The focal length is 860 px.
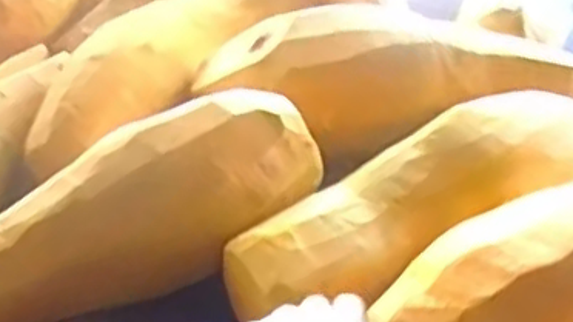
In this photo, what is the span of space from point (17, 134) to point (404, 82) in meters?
0.36

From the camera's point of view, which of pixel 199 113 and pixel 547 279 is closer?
pixel 547 279

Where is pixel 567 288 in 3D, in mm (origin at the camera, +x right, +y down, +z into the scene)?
(176, 80, 529)

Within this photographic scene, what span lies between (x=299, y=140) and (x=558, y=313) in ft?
0.82

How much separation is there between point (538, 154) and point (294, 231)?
210 mm

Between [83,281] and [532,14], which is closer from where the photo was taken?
[83,281]

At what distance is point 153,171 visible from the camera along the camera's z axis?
649 millimetres

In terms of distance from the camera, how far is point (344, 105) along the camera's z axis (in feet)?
2.52

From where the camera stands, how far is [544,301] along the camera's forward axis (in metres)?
0.53

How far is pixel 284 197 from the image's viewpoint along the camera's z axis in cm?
67.3

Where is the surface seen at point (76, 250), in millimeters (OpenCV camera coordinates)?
(-158, 67, 646)

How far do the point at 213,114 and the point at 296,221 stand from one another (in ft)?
0.34

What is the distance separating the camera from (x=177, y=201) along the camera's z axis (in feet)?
2.13

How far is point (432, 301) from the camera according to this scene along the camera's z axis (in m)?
0.55

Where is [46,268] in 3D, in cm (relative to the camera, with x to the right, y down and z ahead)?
(-18.0, 8.1, 64.7)

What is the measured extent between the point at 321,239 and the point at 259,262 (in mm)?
50

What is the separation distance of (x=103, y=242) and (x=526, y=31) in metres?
0.47

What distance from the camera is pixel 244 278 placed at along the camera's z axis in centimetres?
60.9

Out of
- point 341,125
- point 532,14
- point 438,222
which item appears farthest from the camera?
point 532,14

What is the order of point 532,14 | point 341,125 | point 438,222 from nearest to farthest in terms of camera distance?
1. point 438,222
2. point 341,125
3. point 532,14

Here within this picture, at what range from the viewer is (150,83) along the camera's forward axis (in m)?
0.82

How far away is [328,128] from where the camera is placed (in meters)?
0.77

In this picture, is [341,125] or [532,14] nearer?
[341,125]
